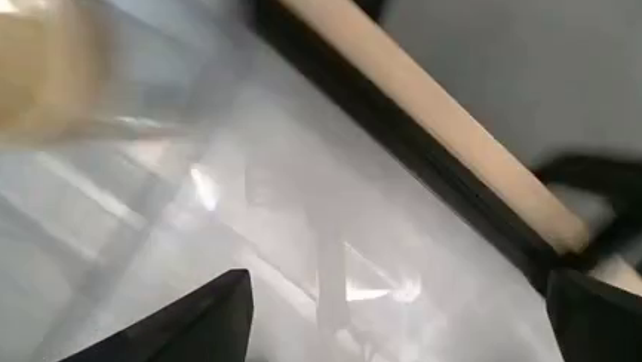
(1) How far off is pixel (275, 144) from pixel (303, 39)?
1) 31 mm 2) 17 mm 3) 104 mm 4) 57 mm
Solution: 4) 57 mm
(2) camera to pixel (353, 9) distance pls
1) 255 mm 2) 487 mm
Solution: 1) 255 mm
(3) Say the depth of pixel (531, 284).
1) 271 mm 2) 582 mm 3) 126 mm
Solution: 1) 271 mm
(4) In this photo, does pixel (452, 227) lie less than 200 mm from the point the shot was taken from?
1) No 2) Yes
Solution: 1) No
(5) i need the depth for pixel (303, 39)
1) 411 mm 2) 150 mm 3) 91 mm 4) 249 mm
Solution: 4) 249 mm
(6) I'm checking: pixel (404, 304) further than 100 mm from the camera?
1) Yes 2) No
Solution: 1) Yes
(7) distance pixel (531, 284) and pixel (347, 199)
1) 119 mm 2) 69 mm
Solution: 1) 119 mm
